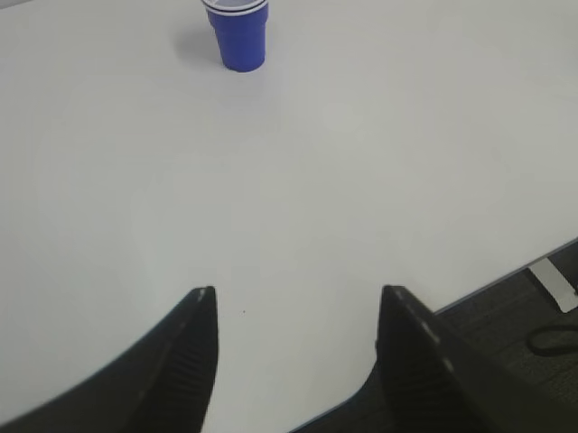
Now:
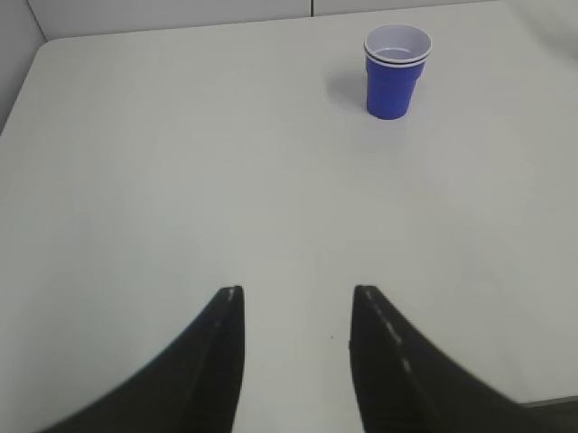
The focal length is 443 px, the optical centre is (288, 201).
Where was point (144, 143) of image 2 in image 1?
out of view
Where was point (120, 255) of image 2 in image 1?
out of view
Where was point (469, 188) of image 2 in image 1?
[342, 123]
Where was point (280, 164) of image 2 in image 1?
[148, 146]
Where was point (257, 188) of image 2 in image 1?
[130, 179]
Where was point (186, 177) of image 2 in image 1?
[43, 188]
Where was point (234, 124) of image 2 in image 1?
[83, 114]
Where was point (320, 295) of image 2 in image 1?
[226, 273]
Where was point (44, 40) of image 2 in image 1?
out of view
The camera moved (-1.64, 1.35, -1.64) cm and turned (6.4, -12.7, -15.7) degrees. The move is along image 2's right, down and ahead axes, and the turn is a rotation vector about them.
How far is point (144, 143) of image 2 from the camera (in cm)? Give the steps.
In image 1: out of view, so can't triangulate
Depth ≈ 47.9 cm
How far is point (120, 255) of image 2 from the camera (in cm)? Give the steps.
In image 1: out of view, so can't triangulate
Depth ≈ 38.7 cm
